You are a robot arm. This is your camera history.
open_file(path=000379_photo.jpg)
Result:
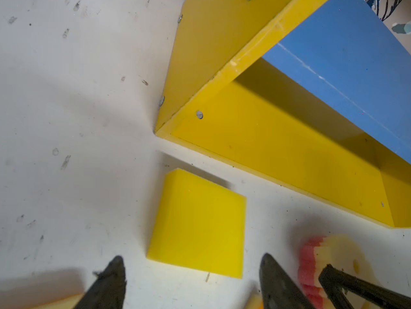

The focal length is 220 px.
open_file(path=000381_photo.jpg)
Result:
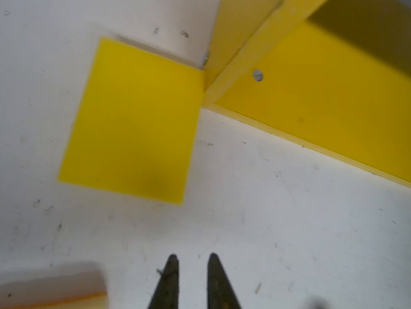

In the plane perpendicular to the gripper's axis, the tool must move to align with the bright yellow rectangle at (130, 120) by 1.4in left and 1.5in up.
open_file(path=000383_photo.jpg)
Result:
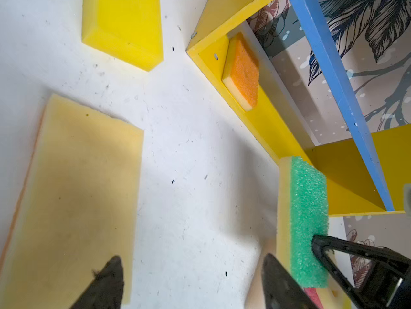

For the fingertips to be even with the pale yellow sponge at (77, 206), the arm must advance 1.6in.
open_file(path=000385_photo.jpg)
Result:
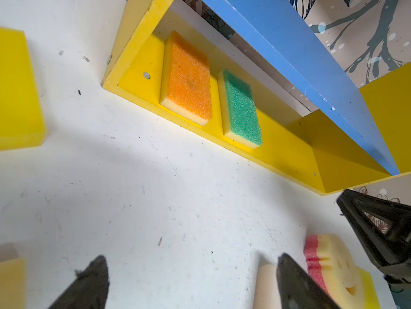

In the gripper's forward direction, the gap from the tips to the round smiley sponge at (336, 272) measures 5.8in.
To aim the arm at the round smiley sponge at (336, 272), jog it 8.7in right and 9.0in down.
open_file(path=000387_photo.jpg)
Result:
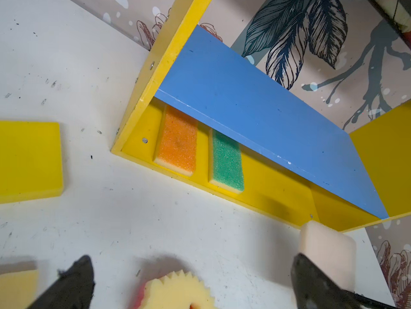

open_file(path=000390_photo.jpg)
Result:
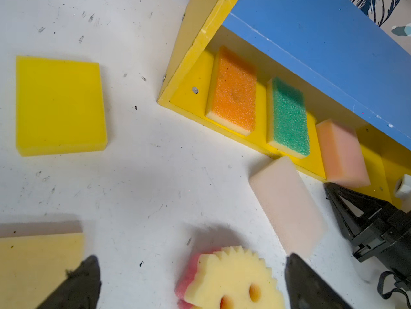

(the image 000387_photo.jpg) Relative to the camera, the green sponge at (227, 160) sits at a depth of 16.4in.
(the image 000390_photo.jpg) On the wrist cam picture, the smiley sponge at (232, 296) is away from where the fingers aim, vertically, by 4.9in down.
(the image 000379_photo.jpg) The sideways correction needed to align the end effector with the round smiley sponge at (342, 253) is 7.4in right.
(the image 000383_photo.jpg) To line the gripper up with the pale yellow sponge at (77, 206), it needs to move 2.7in left.
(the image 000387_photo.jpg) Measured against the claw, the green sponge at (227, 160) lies right.
